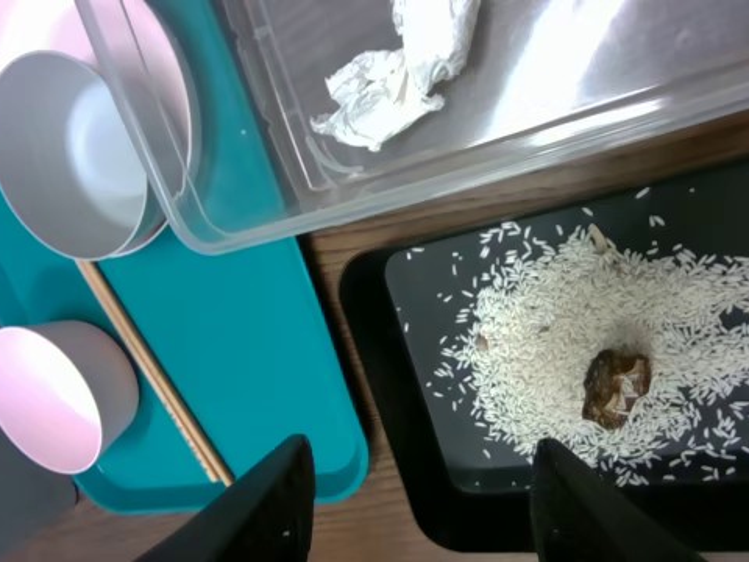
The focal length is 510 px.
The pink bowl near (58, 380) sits 39.9 cm from the camera.
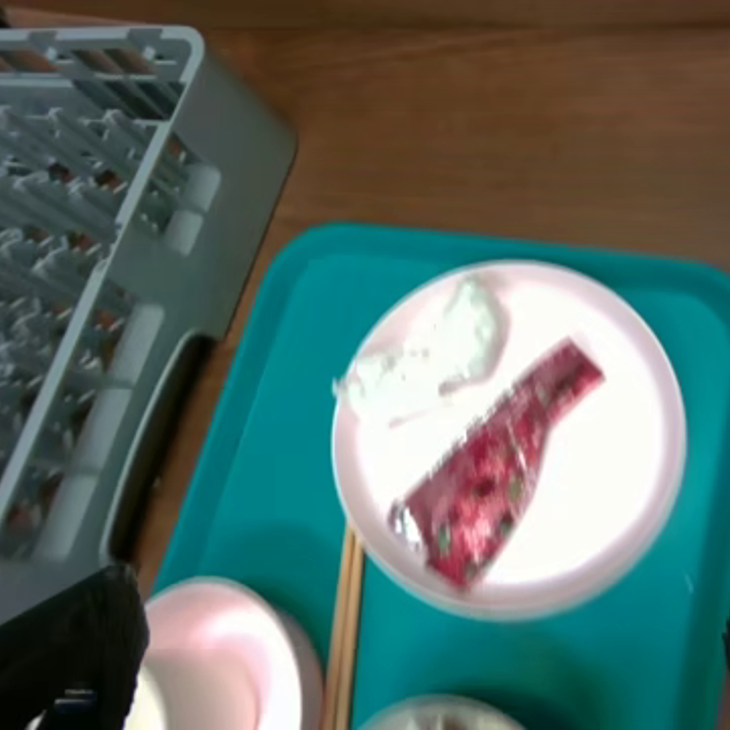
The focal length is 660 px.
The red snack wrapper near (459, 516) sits 33.4 cm from the camera.
